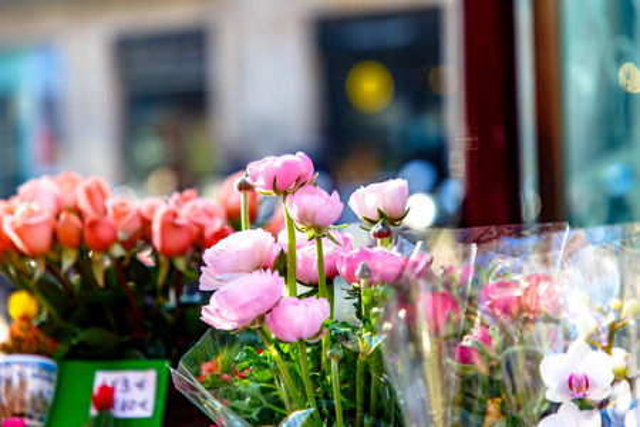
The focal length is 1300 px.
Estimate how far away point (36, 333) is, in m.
1.704
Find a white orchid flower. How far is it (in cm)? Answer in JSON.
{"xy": [578, 373], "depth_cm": 119.9}
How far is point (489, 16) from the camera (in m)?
1.998
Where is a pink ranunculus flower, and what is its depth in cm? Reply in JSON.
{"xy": [243, 301], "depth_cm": 120.0}
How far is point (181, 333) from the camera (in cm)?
173.3
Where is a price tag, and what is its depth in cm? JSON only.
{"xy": [130, 392], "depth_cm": 167.1}
